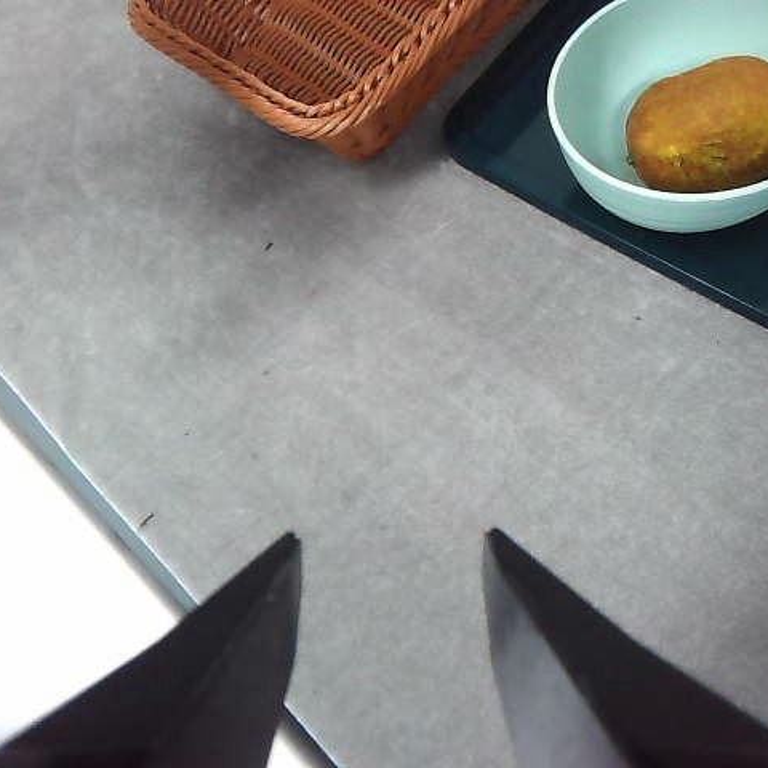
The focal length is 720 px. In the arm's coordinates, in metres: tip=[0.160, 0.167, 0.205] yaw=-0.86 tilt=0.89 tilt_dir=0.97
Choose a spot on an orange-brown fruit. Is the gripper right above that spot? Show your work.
Orange-brown fruit: at (716, 122)
Where the gripper would land: (529, 671)
Gap right in the image ≈ 0.099 m
Gap up in the image ≈ 0.204 m
Image right, in the arm's axes = (cos(yaw), sin(yaw)) = (cos(-0.86), sin(-0.86)) = (0.652, -0.758)
Image up, in the arm's axes = (-sin(yaw), cos(yaw)) = (0.758, 0.652)
Move = gap right × image right + gap up × image up = 0.099 × (0.652, -0.758) + 0.204 × (0.758, 0.652) = (0.219, 0.058) m
Target = tip + move = (0.160, 0.167) + (0.219, 0.058) = (0.379, 0.225) m
Distance to move = √(0.219² + 0.058²) = 0.227 m
Lined up (within 0.02 m)? 0.227 ≥ 0.02, so no
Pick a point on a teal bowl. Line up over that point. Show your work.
Teal bowl: at (616, 72)
Where the gripper would land: (529, 671)
Gap right in the image ≈ 0.066 m
Gap up in the image ≈ 0.260 m
Image right, in the arm's axes = (cos(yaw), sin(yaw)) = (cos(-0.86), sin(-0.86)) = (0.652, -0.758)
Image up, in the arm's axes = (-sin(yaw), cos(yaw)) = (0.758, 0.652)
Move = gap right × image right + gap up × image up = 0.066 × (0.652, -0.758) + 0.260 × (0.758, 0.652) = (0.240, 0.119) m
Target = tip + move = (0.160, 0.167) + (0.240, 0.119) = (0.400, 0.286) m
Distance to move = √(0.240² + 0.119²) = 0.268 m
Lined up before moving (within 0.02 m)? 0.268 ≥ 0.02, so no
